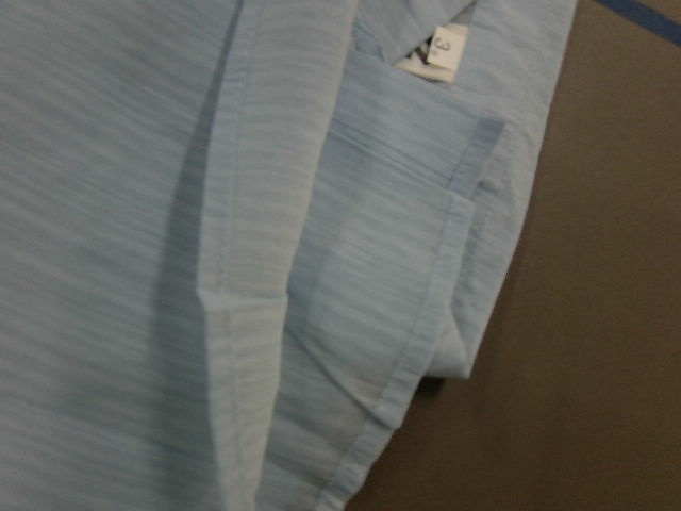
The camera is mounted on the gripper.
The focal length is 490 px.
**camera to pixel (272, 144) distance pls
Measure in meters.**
The camera is 0.159 meters from pixel (272, 144).

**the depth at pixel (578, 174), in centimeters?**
Roughly 18.6 centimeters.

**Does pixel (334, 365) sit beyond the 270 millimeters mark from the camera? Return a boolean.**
False

